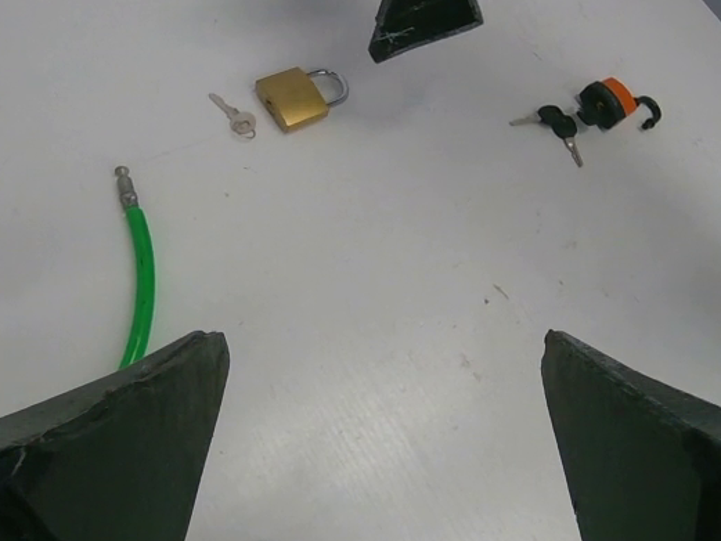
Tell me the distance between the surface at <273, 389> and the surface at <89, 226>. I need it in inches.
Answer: 6.5 inches
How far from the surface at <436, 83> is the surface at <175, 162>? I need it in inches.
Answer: 9.5 inches
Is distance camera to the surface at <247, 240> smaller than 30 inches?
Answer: Yes
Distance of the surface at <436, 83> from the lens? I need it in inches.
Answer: 19.3 inches
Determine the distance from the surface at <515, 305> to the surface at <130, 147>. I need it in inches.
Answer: 12.3 inches
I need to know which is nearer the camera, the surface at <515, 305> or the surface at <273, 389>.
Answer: The surface at <273, 389>
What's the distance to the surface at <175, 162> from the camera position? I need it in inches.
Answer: 15.8 inches
